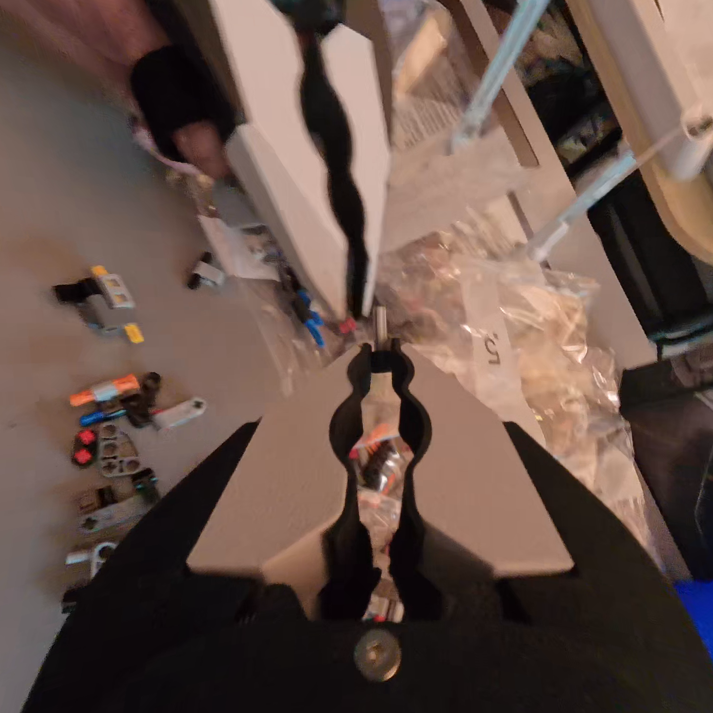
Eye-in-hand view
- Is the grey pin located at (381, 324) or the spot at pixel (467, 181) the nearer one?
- The grey pin located at (381, 324).
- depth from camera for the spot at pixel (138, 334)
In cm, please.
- 19.2 centimeters.
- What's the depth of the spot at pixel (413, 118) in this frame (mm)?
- 289 millimeters.
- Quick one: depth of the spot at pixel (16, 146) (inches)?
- 8.1 inches.
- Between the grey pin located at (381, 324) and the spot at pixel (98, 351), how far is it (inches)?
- 5.4 inches.
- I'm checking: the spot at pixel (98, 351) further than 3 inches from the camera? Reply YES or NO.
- YES.
